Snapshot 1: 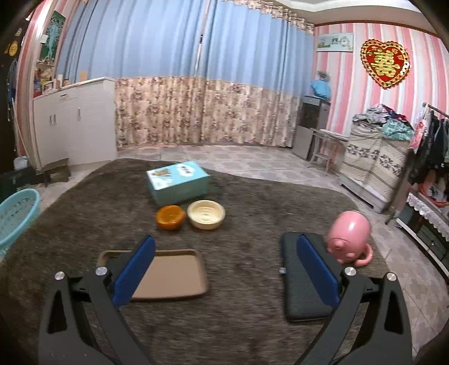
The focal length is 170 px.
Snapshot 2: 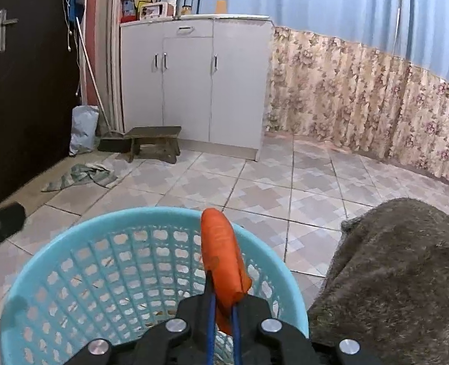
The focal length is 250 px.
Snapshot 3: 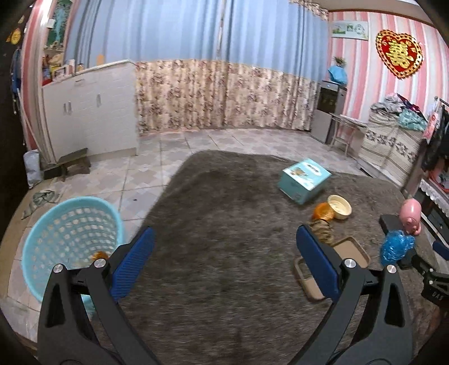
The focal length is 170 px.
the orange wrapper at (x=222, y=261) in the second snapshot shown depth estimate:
0.10 m
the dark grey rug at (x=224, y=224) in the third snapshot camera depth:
0.27 m
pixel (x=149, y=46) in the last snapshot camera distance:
1.44 m
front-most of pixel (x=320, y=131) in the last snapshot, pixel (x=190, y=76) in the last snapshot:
Pixel (x=190, y=76) in the last snapshot
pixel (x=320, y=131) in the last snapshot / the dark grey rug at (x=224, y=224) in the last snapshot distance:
2.85 m
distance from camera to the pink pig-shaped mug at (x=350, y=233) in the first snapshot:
0.21 m
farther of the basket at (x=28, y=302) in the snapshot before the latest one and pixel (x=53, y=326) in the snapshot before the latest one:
Pixel (x=53, y=326) in the snapshot before the latest one
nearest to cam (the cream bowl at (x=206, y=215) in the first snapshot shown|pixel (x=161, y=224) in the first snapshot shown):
Pixel (x=161, y=224) in the first snapshot shown
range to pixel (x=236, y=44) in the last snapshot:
1.74 m
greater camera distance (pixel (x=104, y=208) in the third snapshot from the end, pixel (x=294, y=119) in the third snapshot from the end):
Pixel (x=294, y=119) in the third snapshot from the end
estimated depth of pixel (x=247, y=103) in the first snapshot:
2.33 m
